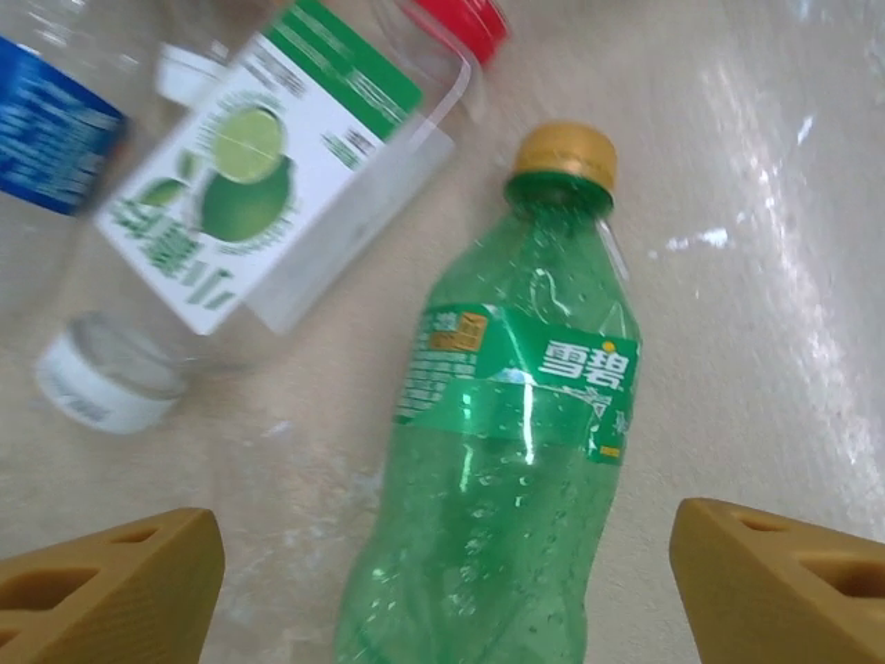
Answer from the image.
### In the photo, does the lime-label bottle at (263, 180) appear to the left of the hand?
yes

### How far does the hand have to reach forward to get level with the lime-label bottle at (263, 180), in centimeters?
8.7 cm

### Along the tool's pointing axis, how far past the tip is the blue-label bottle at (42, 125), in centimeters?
10.6 cm

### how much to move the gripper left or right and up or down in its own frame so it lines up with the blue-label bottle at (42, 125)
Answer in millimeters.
124 mm left; 56 mm up

